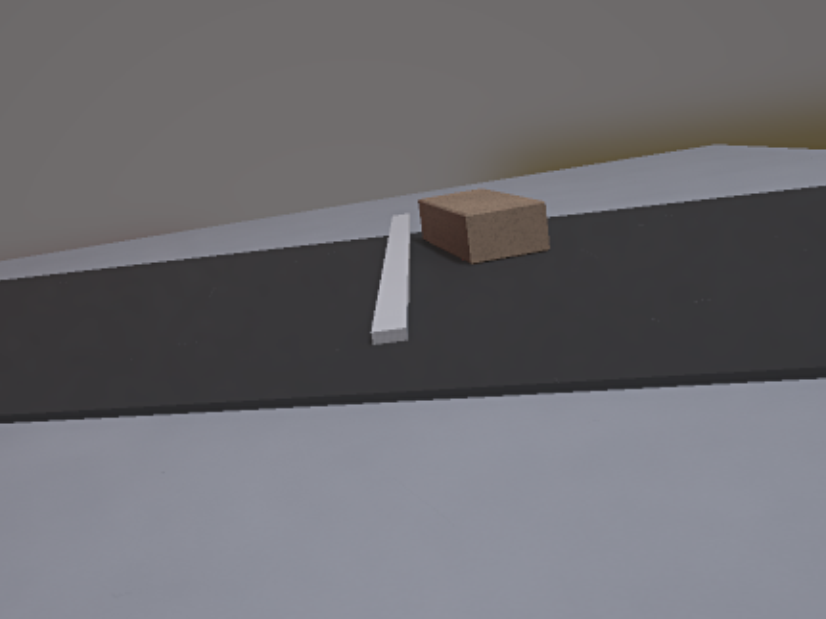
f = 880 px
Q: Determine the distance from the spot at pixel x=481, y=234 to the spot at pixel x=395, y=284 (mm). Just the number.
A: 51
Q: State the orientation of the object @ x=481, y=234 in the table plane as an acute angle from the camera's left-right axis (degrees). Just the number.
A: 78
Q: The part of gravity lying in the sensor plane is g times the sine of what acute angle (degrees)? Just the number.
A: 77
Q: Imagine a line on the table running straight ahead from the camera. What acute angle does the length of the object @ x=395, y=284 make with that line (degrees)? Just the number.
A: 2
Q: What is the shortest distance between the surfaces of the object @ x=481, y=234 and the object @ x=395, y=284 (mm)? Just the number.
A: 6
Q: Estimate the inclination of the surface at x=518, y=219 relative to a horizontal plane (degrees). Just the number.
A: 90
